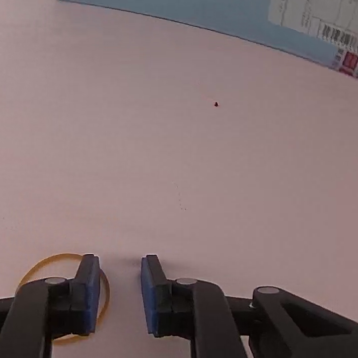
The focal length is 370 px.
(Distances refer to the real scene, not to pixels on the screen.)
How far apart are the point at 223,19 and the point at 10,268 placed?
0.215m

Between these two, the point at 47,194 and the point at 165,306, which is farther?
the point at 47,194

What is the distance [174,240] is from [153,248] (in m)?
0.011

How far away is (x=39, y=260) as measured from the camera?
0.567 feet

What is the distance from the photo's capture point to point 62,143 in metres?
0.211

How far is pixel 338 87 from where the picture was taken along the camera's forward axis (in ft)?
0.790

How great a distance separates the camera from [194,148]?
0.692 ft

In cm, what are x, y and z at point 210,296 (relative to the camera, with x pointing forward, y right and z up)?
(9.4, 0.9, -3.0)

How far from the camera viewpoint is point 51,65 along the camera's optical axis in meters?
0.247

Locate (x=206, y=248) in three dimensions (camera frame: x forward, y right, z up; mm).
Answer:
(181, 14, -33)

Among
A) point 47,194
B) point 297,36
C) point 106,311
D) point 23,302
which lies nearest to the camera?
point 23,302

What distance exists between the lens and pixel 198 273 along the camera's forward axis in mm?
174

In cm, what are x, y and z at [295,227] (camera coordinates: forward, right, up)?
(18.7, 6.1, -2.5)

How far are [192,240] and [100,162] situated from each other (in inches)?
2.63

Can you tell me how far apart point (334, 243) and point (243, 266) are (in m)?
0.051

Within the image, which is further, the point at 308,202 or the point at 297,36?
the point at 297,36

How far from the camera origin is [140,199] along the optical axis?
193 mm

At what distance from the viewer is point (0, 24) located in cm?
27.7

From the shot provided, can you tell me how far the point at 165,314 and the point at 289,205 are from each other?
11.8 centimetres

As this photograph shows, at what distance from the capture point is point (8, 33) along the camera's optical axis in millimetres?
269

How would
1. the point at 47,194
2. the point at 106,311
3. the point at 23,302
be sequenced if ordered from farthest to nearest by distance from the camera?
1. the point at 47,194
2. the point at 106,311
3. the point at 23,302

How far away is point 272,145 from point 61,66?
151 mm

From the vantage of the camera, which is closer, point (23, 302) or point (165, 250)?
point (23, 302)
